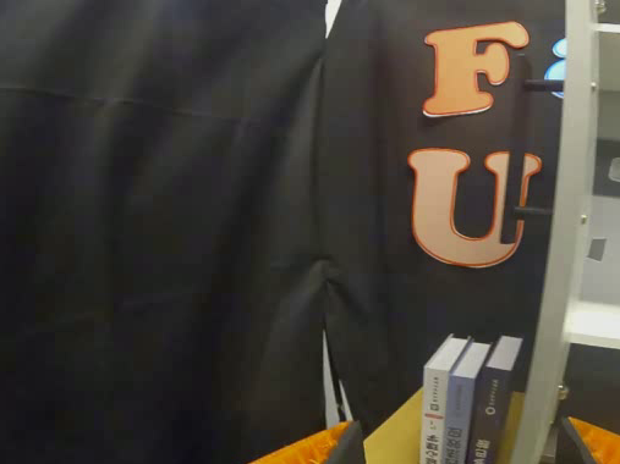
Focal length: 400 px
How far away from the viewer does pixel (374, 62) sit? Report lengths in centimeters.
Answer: around 102.2 centimeters
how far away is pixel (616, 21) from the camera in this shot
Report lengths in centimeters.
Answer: around 45.9 centimeters
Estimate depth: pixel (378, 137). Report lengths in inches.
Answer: around 39.5 inches
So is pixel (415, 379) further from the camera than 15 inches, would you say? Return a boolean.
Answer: true
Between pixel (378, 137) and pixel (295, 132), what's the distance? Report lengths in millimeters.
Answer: around 222 millimeters
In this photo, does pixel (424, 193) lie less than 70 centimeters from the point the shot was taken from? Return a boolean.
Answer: false
